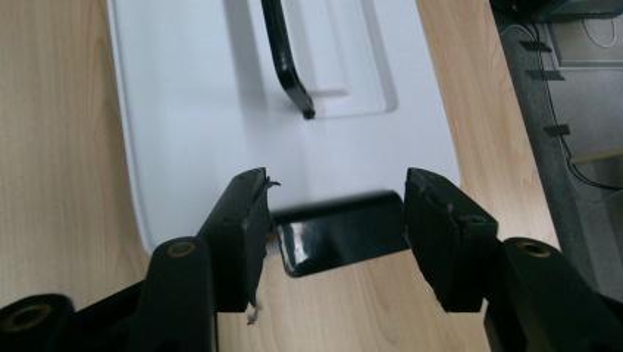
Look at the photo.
- Estimate the distance between the camera and the spot at pixel 107,55. A rough figure will do. Don't use digits.
- twenty-eight centimetres
- Estimate the distance between the camera and the spot at pixel 188,145. A rough figure will do. Don't use digits.
- fifteen centimetres
- Estimate the distance between the camera and the spot at pixel 504,217. A rough figure will do. Don't use digits.
- thirty-seven centimetres
- Estimate the distance between the camera and the spot at pixel 425,53. A rough figure will do. Don't use digits.
- twenty centimetres
- Estimate the distance between the camera and the spot at pixel 197,30. A rough figure will do. Don't use digits.
- sixteen centimetres
- Estimate the distance between the camera and the spot at pixel 331,233. A rough figure will do. Don't use digits.
- fifteen centimetres
